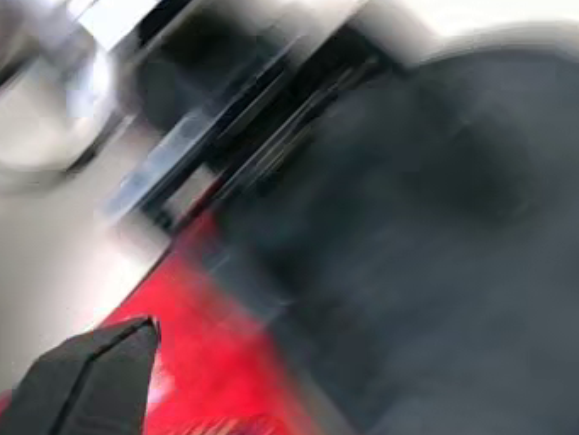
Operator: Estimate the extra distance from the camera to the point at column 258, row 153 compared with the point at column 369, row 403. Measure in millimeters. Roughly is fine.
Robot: 32 mm.
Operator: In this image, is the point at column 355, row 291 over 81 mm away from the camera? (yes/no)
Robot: Yes.
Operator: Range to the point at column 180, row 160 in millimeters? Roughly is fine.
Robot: 191 mm.
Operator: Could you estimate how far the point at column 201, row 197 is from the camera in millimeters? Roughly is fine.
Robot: 214 mm.
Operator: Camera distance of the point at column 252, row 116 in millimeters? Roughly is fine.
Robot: 199 mm.
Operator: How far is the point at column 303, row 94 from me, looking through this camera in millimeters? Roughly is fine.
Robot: 209 mm.
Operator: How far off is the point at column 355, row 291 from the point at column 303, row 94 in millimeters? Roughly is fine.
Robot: 62 mm.
